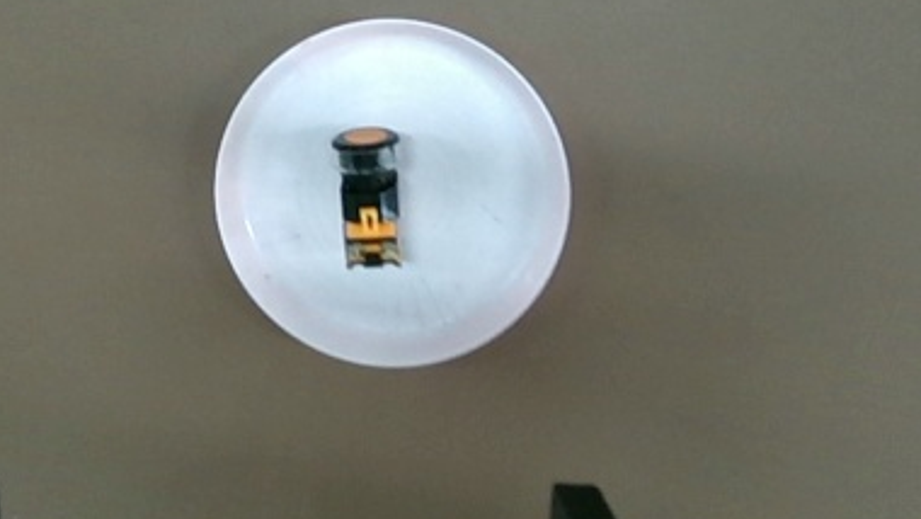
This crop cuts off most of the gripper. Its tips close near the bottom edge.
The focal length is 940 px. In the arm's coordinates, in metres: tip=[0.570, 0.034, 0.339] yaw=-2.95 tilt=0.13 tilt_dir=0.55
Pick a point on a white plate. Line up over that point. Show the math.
White plate: pixel (481, 161)
Where the gripper would land: (393, 184)
Gap right in the picture ≈ 0.044 m
Gap up in the picture ≈ 0.008 m
Picture right, in the arm's axes = (cos(yaw), sin(yaw)) = (cos(-2.95), sin(-2.95)) = (-0.982, -0.190)
Picture up, in the arm's axes = (-sin(yaw), cos(yaw)) = (0.190, -0.982)
Move = gap right × picture right + gap up × picture up = 0.044 × (-0.982, -0.190) + 0.008 × (0.190, -0.982) = (-0.042, -0.016) m
Target = tip + move = (0.570, 0.034) + (-0.042, -0.016) = (0.528, 0.018) m
Distance to move = √((-0.042)² + (-0.016)²) = 0.045 m
Already lined up (within 0.02 m)? 0.045 ≥ 0.02, so no
